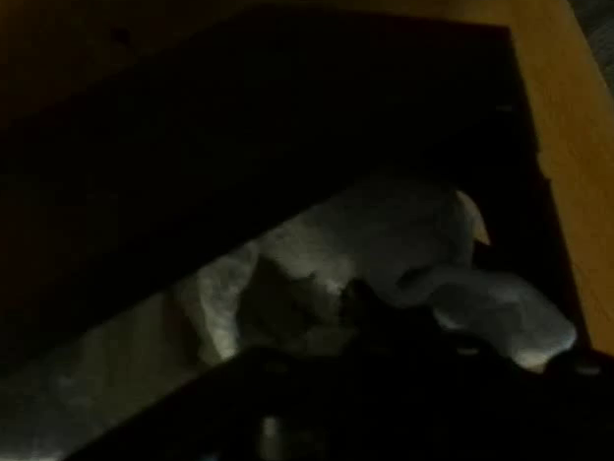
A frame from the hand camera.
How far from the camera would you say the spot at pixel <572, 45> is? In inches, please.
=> It's 11.4 inches away.
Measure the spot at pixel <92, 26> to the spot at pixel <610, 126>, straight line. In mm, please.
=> Best guess: 212 millimetres.
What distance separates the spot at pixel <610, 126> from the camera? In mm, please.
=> Maybe 308 millimetres.
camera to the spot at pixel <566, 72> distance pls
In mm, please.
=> Around 292 millimetres.
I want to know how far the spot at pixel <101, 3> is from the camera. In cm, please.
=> The spot at pixel <101, 3> sits about 21.9 centimetres away.
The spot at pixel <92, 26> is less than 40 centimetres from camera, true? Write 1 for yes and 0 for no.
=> 1
